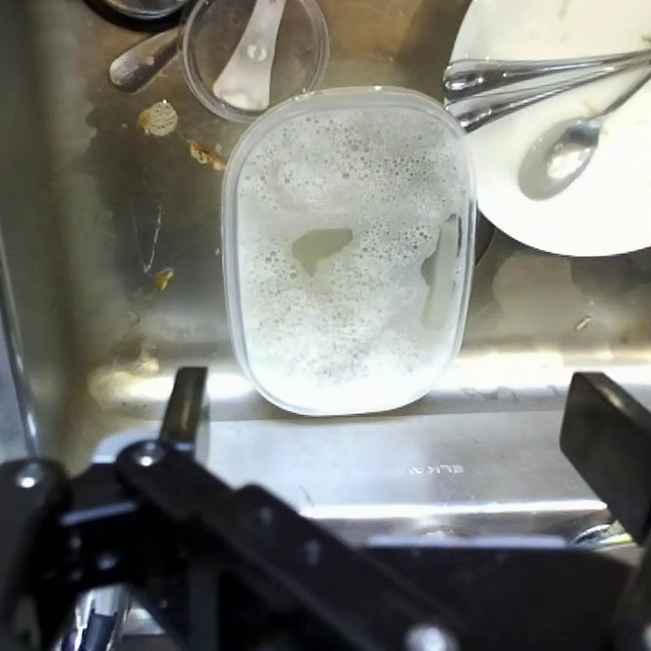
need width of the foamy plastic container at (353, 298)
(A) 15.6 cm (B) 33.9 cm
(A)

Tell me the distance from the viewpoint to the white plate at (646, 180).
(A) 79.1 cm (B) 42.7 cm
(B)

